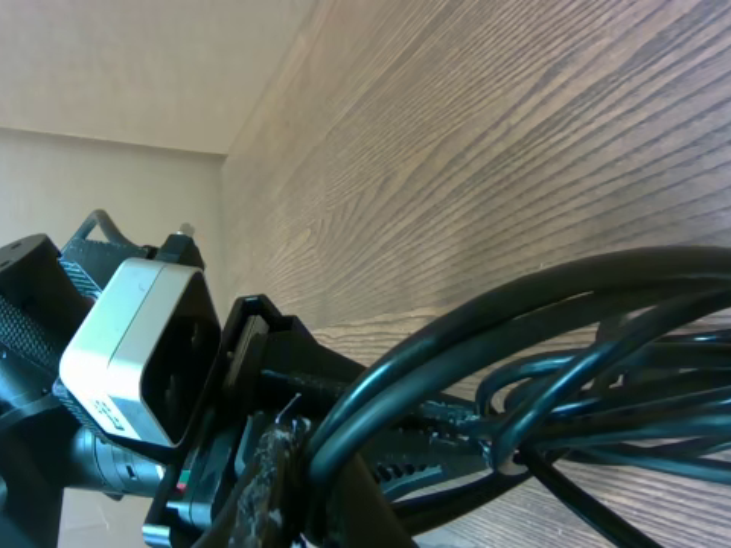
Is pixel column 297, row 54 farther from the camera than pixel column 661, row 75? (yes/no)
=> yes
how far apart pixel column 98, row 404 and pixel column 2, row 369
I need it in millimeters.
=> 84 mm
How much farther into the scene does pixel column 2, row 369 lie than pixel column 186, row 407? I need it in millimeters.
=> 23 mm
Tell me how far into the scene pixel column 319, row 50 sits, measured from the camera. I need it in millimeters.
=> 563 mm
